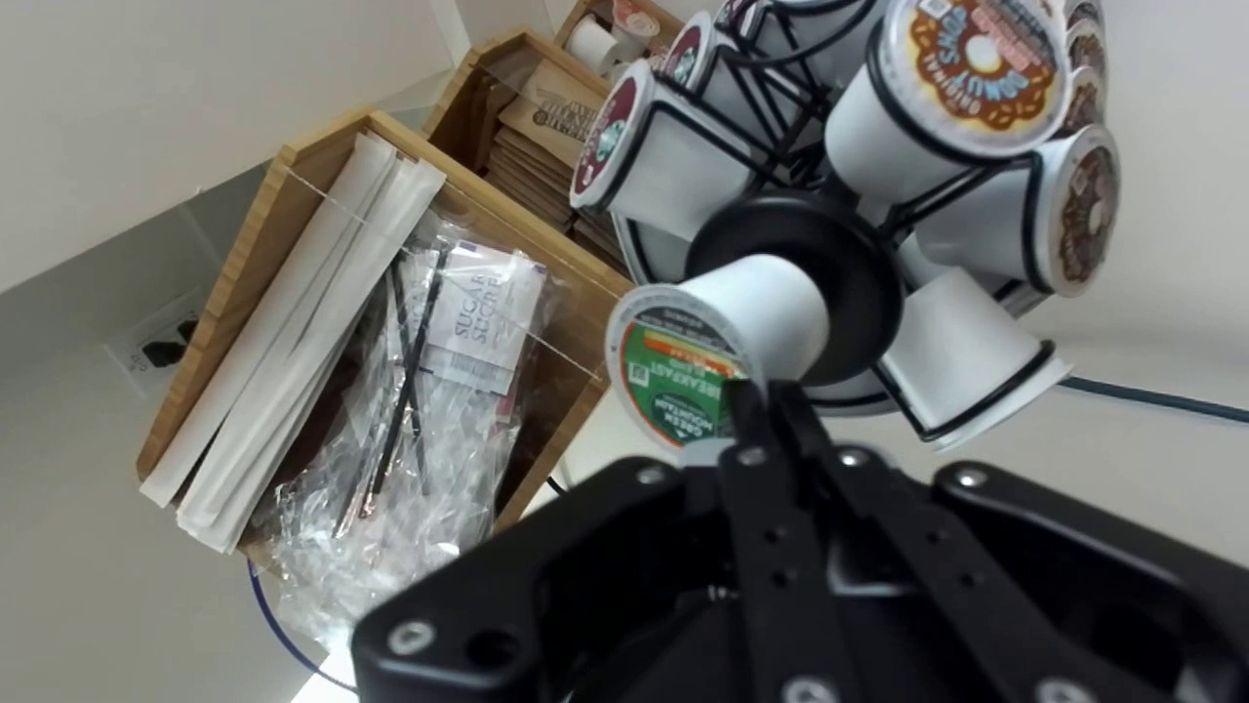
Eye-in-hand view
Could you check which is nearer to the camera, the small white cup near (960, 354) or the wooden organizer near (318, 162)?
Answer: The small white cup
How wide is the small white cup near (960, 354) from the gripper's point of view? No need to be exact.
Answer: 4 centimeters
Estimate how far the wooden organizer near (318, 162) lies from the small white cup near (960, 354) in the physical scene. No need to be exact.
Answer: 27 centimeters
